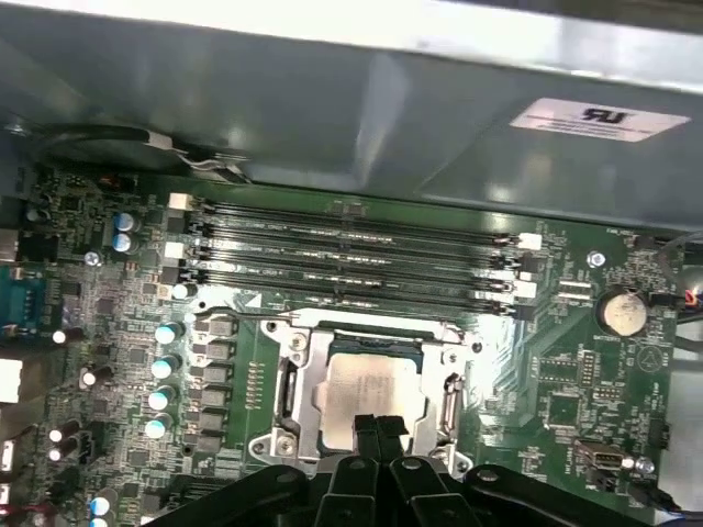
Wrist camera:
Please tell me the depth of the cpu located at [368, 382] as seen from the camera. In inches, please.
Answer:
roughly 7.5 inches
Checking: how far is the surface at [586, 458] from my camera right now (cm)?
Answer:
roughly 20.3 centimeters
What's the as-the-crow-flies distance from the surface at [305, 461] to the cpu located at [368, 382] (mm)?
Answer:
roughly 45 millimeters
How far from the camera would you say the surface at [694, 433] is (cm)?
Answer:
roughly 22.0 centimeters
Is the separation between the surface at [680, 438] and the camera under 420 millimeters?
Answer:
yep
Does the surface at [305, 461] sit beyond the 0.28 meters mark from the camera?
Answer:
nope
